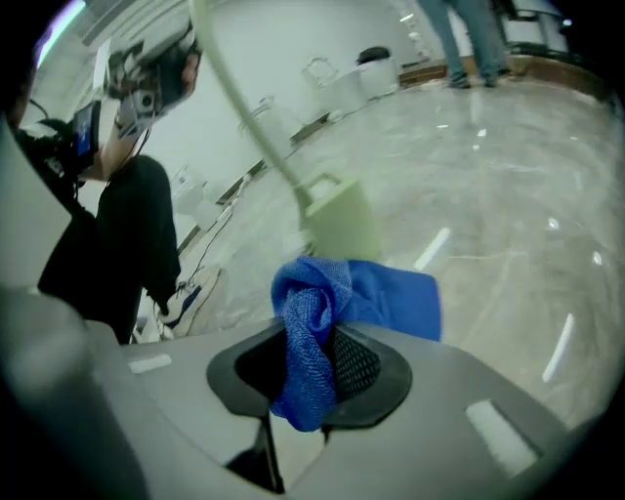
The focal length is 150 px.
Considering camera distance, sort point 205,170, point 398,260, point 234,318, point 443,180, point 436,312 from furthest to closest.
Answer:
point 205,170, point 234,318, point 443,180, point 398,260, point 436,312

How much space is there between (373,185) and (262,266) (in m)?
0.304

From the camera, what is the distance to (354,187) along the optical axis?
0.132m

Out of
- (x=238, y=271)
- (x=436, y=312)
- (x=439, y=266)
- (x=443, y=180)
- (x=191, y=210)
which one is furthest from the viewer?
(x=191, y=210)

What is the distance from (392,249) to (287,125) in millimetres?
2193

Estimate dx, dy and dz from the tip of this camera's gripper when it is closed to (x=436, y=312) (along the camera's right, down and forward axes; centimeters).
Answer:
(12.4, 1.2, 0.4)

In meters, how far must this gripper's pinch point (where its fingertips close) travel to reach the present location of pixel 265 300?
0.177

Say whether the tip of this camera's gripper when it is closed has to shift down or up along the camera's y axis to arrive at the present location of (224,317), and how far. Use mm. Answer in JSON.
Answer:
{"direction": "down", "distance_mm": 117}

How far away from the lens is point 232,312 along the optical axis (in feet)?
0.928

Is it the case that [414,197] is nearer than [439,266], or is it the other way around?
[439,266]

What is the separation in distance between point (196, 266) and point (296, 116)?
2.091m

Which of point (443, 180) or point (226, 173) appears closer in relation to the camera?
point (443, 180)

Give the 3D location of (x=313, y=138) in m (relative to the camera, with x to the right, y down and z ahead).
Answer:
(0.002, -0.967, 1.179)

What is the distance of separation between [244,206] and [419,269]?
3.026 ft

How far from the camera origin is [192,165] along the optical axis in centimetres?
142.2

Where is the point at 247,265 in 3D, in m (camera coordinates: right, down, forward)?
(-0.176, 0.056, 0.373)

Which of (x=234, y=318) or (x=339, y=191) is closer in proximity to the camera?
(x=339, y=191)

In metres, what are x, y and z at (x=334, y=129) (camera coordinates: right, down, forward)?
(0.165, -0.914, 0.998)

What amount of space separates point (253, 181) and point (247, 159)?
0.586 metres

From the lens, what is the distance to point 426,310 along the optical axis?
0.389 feet

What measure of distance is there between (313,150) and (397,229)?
0.823 meters

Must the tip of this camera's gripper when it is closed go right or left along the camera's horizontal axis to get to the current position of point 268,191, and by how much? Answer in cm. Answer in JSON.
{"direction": "left", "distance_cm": 23.3}

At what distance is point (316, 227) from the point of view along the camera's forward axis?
5.42 inches

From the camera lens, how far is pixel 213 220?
1211 mm

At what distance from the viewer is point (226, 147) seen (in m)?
1.500

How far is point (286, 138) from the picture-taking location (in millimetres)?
1104

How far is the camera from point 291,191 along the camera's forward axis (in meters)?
0.529
